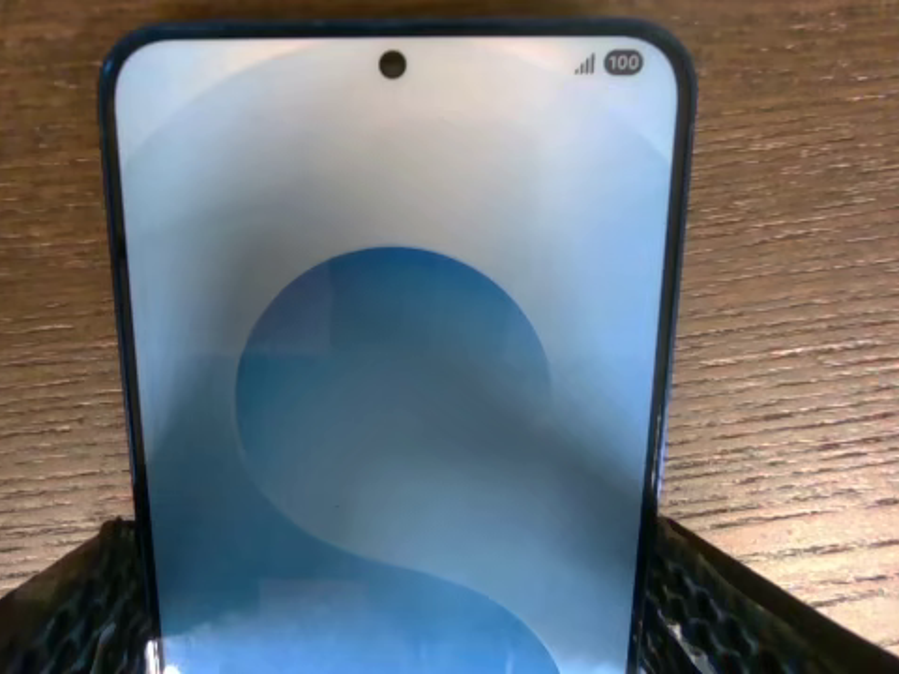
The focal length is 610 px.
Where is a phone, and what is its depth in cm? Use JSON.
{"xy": [396, 186], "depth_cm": 7.8}
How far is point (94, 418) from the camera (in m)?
0.098
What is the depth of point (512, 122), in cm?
7.6
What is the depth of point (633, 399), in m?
0.084
